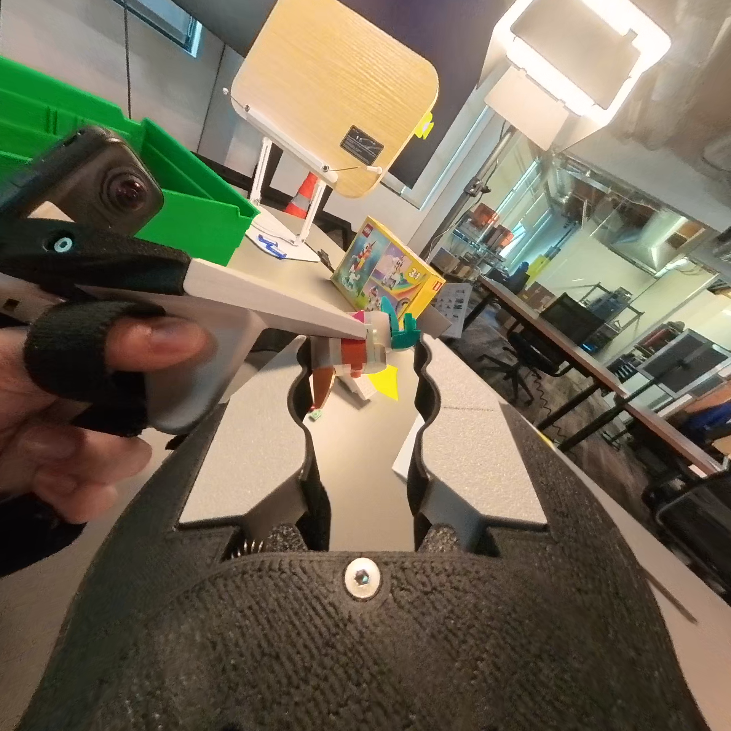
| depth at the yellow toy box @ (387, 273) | 53 cm |
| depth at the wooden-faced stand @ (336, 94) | 52 cm |
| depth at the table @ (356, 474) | 28 cm |
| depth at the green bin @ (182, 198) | 27 cm |
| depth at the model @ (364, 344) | 12 cm |
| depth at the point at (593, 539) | 6 cm |
